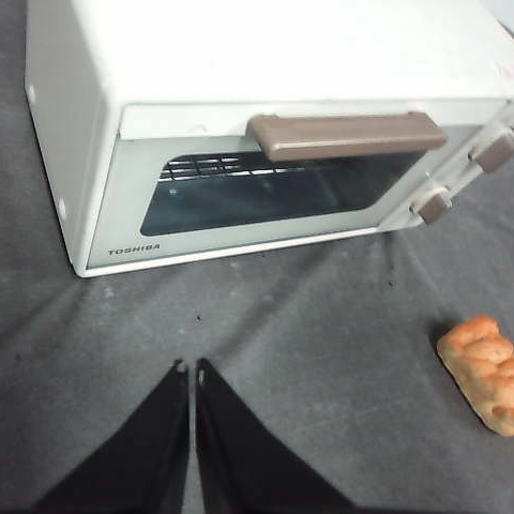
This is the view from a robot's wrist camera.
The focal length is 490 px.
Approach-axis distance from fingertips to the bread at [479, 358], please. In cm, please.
Approximately 25.3 cm.
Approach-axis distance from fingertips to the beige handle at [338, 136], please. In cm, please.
Approximately 17.0 cm.
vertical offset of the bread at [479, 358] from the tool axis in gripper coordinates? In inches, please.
6.3 in down.
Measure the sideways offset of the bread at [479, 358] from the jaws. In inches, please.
9.8 in to the right.
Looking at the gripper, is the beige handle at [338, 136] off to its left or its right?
Right.
